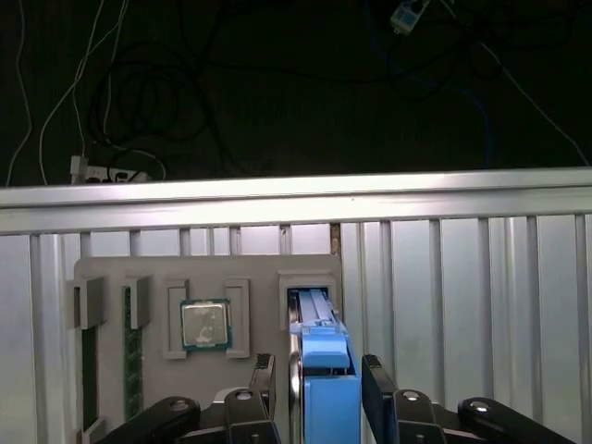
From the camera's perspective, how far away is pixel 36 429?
287 mm

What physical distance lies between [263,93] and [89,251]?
92.6cm

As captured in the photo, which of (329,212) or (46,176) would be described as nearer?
(329,212)

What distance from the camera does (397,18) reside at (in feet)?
3.62

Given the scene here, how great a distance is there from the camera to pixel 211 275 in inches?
11.01

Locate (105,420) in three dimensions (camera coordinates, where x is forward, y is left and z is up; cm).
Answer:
(27.8, 14.6, -14.9)

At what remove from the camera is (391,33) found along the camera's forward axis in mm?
1111

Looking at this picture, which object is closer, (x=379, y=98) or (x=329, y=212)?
(x=329, y=212)

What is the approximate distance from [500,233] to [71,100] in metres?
1.25

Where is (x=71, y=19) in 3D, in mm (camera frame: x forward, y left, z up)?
(1110, 689, 636)

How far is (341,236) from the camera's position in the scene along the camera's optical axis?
29.2cm

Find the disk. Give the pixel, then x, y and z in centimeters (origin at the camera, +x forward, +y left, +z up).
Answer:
[326, 371], at (13.4, -1.1, -5.3)

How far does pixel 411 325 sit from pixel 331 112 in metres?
0.93

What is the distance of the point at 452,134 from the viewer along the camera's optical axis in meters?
1.12

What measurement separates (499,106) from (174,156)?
1.01 m

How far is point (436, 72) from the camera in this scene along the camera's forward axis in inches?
43.93

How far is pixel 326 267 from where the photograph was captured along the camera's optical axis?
0.28 metres
